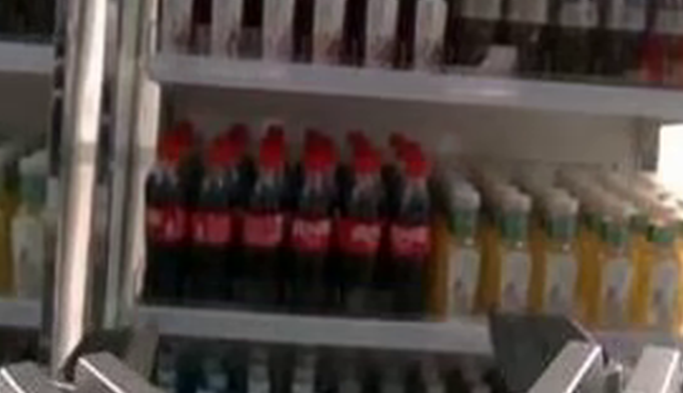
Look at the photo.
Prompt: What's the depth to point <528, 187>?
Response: 130 centimeters.

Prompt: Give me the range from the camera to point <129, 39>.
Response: 114 centimeters.

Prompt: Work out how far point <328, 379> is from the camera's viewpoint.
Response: 136 centimeters.

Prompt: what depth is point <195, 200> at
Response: 120 centimeters.

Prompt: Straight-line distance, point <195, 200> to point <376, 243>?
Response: 27 centimeters.

